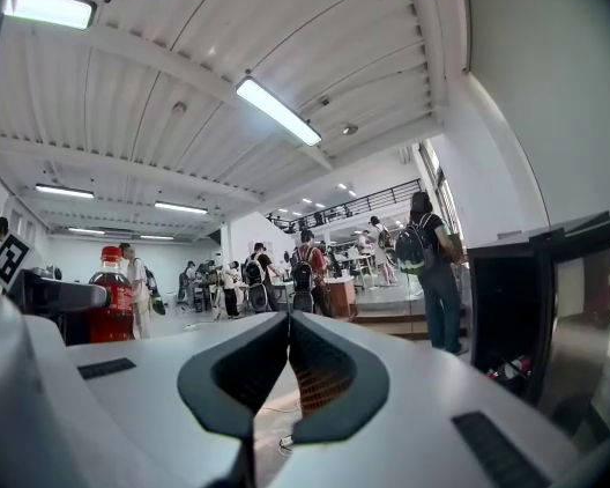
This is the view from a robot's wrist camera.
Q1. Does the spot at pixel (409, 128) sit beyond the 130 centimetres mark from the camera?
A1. Yes

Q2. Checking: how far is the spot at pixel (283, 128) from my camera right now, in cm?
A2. 183.4 centimetres

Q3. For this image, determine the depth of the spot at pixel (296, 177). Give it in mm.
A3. 3388 millimetres

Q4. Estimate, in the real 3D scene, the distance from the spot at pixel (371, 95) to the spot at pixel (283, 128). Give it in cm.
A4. 115.0 centimetres

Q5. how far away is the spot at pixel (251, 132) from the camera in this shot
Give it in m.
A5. 1.989 metres

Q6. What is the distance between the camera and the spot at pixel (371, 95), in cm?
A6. 161.2 centimetres

